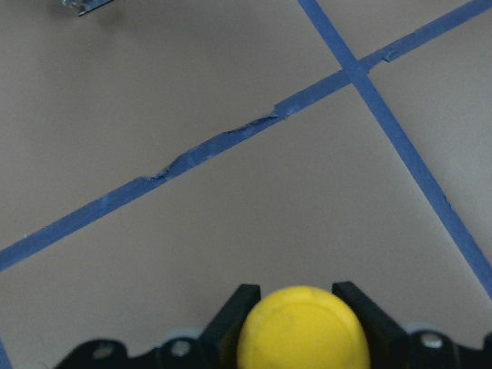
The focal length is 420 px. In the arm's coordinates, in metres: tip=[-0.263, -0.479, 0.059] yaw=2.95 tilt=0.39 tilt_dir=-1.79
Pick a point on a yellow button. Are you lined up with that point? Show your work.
Yellow button: pixel (301, 328)
Where the gripper would land: (294, 303)
Gap right in the image ≈ -0.001 m
Gap up in the image ≈ -0.005 m
Image right, in the arm's axes = (cos(yaw), sin(yaw)) = (cos(2.95), sin(2.95)) = (-0.982, 0.190)
Image up, in the arm's axes = (-sin(yaw), cos(yaw)) = (-0.190, -0.982)
Move = gap right × image right + gap up × image up = -0.001 × (-0.982, 0.190) + (-0.005) × (-0.190, -0.982) = (0.002, 0.005) m
New position = tip + move = (-0.263, -0.479) + (0.002, 0.005) = (-0.261, -0.474) m
Length of the move = √(0.002² + 0.005²) = 0.005 m
Lined up (within 0.02 m)? 0.005 < 0.02, so yes
